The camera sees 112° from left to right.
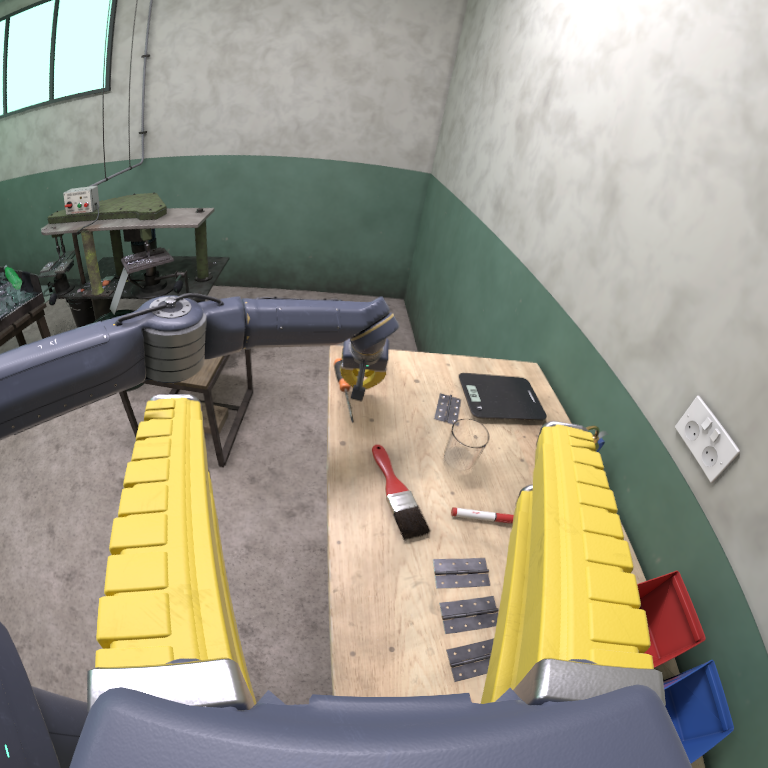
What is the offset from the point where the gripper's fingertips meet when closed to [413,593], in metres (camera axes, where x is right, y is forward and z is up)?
(0.054, 0.444, -0.318)

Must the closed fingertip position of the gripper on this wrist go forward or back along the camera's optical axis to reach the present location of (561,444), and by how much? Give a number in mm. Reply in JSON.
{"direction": "back", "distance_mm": 22}

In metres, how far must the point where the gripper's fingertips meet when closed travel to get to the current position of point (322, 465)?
1.781

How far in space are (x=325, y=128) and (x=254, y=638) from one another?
2.942 meters

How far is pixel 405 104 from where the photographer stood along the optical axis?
2.257 metres

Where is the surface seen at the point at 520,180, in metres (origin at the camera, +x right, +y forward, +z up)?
(0.525, 1.317, 0.783)

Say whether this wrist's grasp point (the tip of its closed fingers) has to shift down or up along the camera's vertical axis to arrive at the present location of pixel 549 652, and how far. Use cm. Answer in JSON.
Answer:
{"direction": "down", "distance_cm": 1.9}

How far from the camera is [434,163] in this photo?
2524 millimetres

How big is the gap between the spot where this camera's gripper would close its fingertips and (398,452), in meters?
0.690

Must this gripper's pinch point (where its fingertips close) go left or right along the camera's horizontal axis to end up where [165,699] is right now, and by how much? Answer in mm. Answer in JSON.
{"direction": "left", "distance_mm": 26}

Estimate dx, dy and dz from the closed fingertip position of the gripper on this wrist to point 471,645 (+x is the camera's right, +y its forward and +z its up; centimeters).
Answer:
(14.5, 37.9, -38.9)

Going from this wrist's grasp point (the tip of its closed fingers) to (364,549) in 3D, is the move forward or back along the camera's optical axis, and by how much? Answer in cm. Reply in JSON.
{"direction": "forward", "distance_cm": 49.5}

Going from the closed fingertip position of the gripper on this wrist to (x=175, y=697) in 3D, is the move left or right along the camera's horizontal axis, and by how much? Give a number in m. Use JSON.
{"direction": "left", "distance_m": 0.024}

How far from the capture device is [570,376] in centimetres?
102.6

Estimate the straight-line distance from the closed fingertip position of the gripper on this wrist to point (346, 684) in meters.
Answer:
0.515

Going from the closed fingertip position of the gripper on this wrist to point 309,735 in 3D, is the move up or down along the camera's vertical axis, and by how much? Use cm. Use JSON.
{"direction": "down", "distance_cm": 1.7}

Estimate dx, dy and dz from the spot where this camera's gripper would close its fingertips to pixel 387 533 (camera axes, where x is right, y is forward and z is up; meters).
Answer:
(0.011, 0.527, -0.239)

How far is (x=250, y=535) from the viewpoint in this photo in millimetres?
1507

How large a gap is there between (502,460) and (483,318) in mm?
939

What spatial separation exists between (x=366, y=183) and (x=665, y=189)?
7.751 feet
